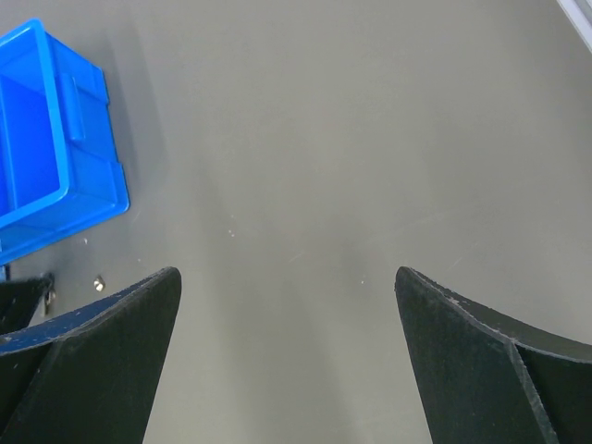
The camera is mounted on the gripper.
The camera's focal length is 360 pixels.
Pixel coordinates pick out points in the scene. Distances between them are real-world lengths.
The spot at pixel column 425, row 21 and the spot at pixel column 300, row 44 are 0.120m apart.
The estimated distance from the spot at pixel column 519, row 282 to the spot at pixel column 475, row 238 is 0.046m.
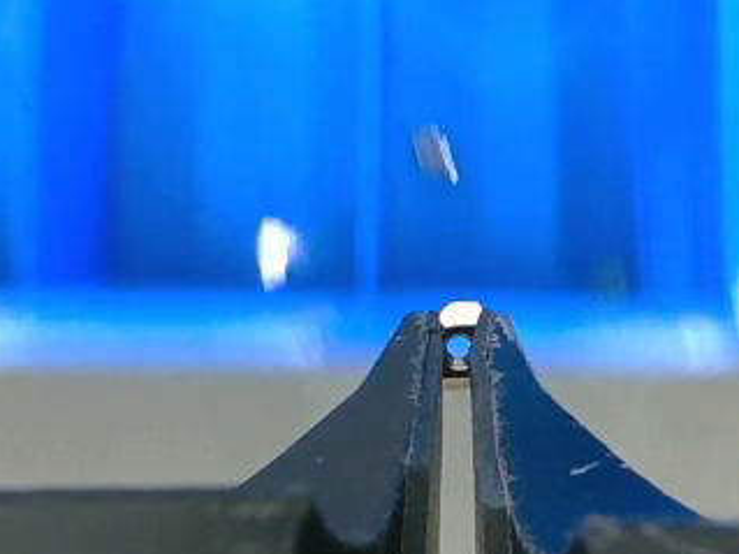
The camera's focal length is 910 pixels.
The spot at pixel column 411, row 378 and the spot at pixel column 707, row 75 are 0.134m apart.
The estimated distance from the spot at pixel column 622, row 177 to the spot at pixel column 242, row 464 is 0.147m.
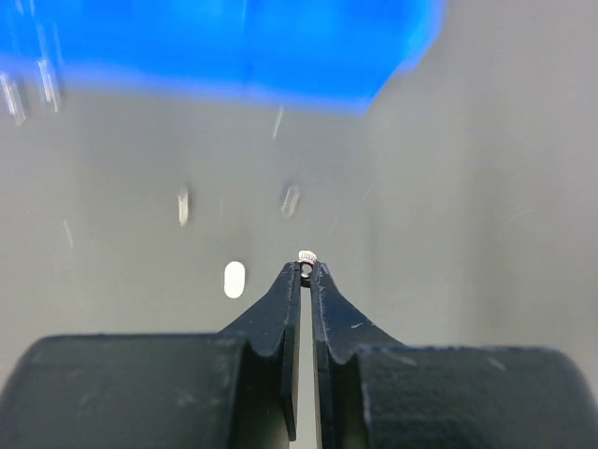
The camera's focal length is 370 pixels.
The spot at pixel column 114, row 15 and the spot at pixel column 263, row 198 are 0.147m apart.
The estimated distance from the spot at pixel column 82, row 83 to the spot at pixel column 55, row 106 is 0.022m.
